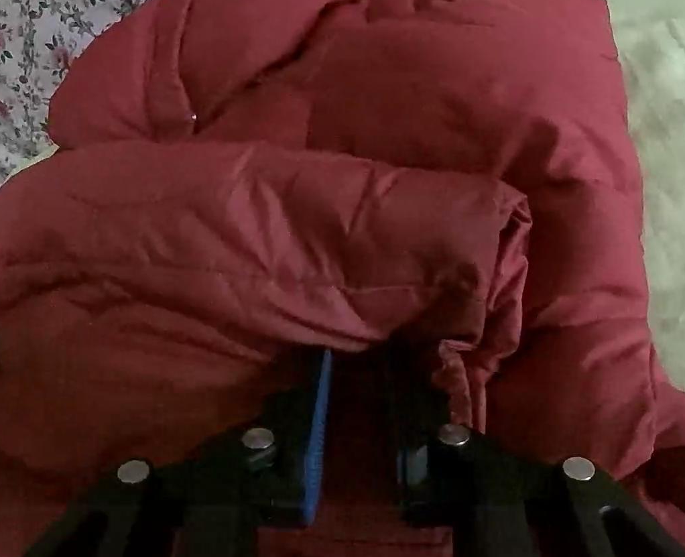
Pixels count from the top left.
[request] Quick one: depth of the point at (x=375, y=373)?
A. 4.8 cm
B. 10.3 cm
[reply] B.
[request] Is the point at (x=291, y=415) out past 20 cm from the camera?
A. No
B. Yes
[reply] A.
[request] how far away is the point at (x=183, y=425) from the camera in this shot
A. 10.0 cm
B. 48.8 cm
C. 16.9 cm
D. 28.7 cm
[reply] A.
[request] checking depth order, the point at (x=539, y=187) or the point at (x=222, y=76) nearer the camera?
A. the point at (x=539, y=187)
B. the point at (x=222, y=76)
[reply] A.
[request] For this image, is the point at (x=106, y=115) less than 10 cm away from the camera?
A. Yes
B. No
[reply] B.
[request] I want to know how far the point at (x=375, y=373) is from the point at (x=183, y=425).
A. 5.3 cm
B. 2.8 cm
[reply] A.
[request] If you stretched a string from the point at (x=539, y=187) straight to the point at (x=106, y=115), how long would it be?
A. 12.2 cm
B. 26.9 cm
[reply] B.
